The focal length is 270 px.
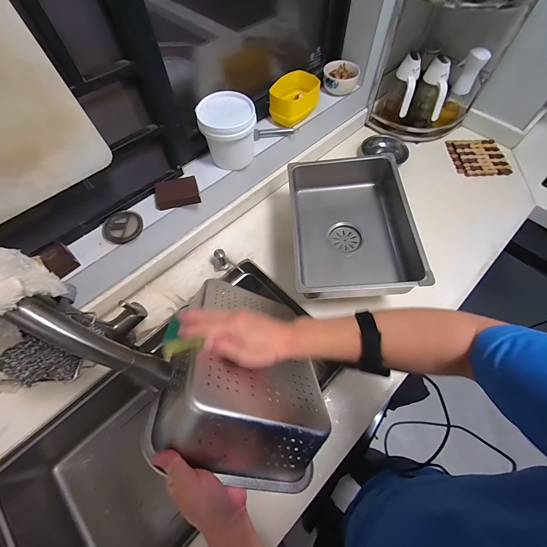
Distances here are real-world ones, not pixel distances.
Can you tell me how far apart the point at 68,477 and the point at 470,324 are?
0.906m

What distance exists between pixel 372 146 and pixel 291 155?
11.40 inches

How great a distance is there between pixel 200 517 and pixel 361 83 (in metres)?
1.037

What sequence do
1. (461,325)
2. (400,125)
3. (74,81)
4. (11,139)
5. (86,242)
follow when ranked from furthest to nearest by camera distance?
1. (400,125)
2. (86,242)
3. (74,81)
4. (11,139)
5. (461,325)

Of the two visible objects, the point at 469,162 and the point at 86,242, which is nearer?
the point at 86,242

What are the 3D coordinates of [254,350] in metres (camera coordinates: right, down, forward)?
(-0.026, 0.105, 0.374)

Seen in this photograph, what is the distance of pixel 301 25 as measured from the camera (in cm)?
89.7

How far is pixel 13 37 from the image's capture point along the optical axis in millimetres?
321

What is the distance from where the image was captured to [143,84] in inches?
19.56

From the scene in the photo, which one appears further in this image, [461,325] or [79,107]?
[79,107]

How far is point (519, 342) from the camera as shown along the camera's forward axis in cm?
25.6

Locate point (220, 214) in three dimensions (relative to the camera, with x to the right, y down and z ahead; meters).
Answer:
(-0.141, -0.158, 0.726)

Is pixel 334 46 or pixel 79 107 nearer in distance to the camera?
pixel 79 107

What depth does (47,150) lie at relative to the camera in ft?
1.354

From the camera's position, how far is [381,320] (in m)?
0.350

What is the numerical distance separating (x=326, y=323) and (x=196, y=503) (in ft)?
0.853

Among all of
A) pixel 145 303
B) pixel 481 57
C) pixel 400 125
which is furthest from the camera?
pixel 400 125

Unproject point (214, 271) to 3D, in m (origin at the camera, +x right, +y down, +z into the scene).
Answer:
(-0.154, -0.006, 0.714)

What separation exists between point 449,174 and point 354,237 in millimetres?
441

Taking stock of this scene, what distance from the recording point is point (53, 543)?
540 millimetres

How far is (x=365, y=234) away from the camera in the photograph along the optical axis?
0.670 m

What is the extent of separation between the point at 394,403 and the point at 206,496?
1.112 meters

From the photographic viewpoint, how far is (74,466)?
66.8 centimetres
